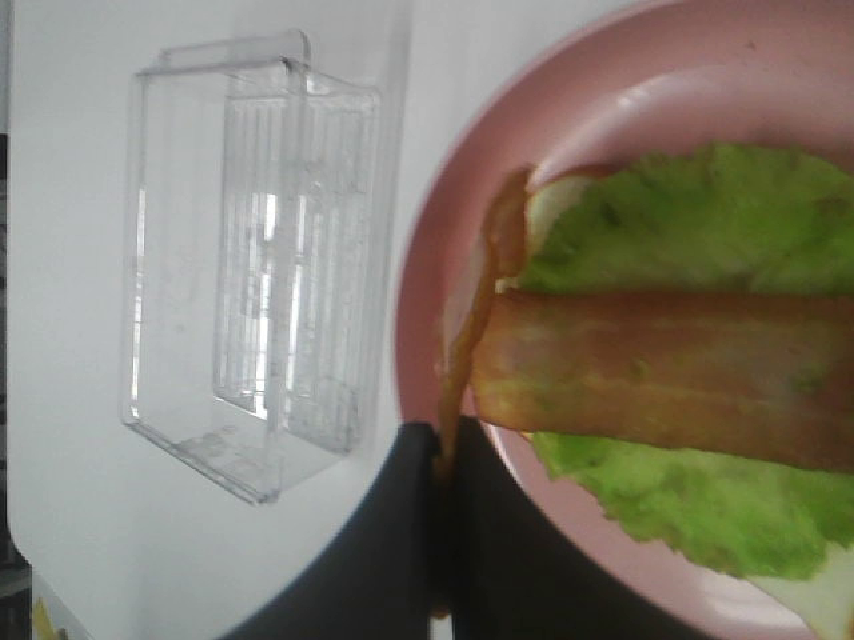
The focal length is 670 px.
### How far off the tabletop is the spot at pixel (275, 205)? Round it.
0 centimeters.

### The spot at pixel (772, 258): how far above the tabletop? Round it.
3 centimeters.

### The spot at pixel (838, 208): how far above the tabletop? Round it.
3 centimeters.

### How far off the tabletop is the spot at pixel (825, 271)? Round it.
3 centimeters.

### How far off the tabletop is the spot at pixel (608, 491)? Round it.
3 centimeters.

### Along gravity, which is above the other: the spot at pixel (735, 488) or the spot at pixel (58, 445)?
The spot at pixel (735, 488).

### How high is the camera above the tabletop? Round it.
21 centimeters.

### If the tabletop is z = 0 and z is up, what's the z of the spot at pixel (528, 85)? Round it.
3 centimeters.

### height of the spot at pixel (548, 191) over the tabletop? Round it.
2 centimeters.

